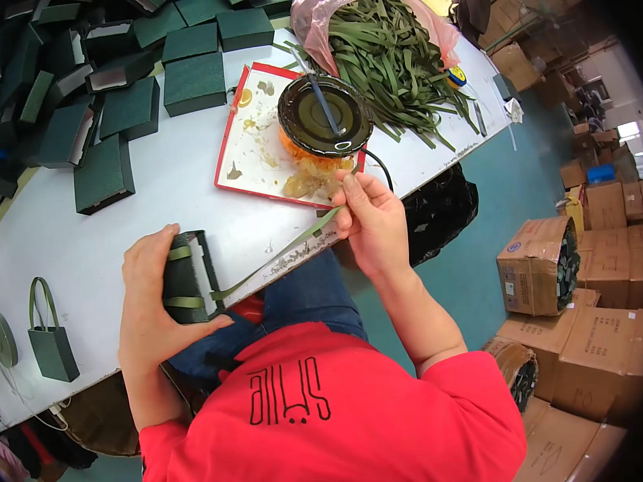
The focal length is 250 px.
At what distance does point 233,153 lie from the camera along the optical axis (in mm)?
304

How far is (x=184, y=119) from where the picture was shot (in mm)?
289

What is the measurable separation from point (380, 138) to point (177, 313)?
1.237ft

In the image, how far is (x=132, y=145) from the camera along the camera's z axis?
27.0 centimetres

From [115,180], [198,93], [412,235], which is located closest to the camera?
[115,180]

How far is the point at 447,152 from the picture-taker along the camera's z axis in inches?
16.53

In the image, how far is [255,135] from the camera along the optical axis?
312 mm

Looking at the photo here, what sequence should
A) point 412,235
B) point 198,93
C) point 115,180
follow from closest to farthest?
point 115,180 < point 198,93 < point 412,235

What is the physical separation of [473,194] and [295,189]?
81.9 cm

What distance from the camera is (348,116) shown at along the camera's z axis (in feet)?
0.91

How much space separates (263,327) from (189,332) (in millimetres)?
230

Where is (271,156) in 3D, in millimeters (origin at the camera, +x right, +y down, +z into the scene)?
(-67, -116, 319)

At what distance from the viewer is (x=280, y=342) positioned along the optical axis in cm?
34.9

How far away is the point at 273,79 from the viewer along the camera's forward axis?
0.31 metres

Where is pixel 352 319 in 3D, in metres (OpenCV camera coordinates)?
(0.065, 0.161, 0.485)

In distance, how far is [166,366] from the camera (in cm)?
45.6

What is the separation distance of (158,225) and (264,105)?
0.744ft

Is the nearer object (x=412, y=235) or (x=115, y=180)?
(x=115, y=180)

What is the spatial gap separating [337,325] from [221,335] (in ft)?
0.72

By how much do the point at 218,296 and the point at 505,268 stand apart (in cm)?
181.4

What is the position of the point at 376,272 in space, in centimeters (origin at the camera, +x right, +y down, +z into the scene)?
(6.3, 3.5, 27.3)
